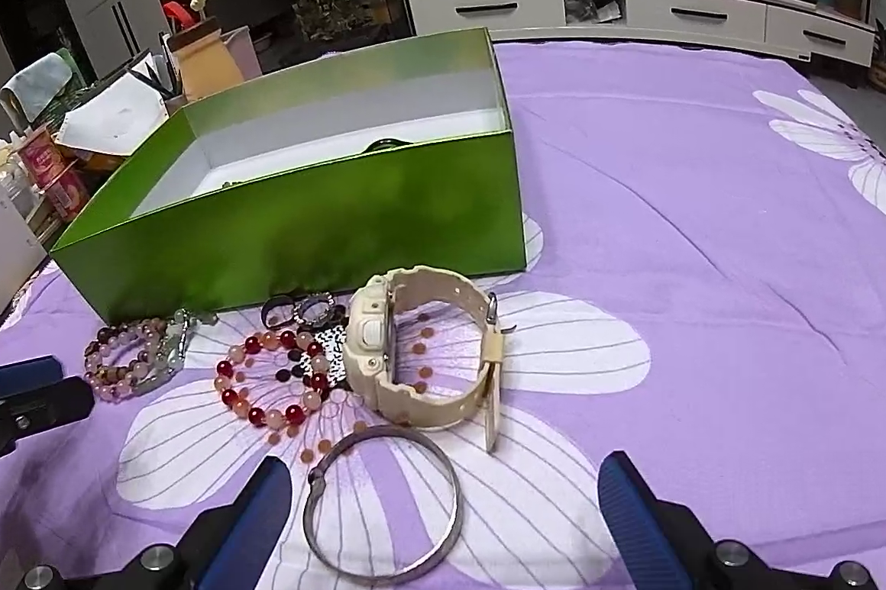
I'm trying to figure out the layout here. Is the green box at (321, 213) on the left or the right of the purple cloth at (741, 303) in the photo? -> left
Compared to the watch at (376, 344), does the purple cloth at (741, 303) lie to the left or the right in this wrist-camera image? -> right
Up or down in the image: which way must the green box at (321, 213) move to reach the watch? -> down
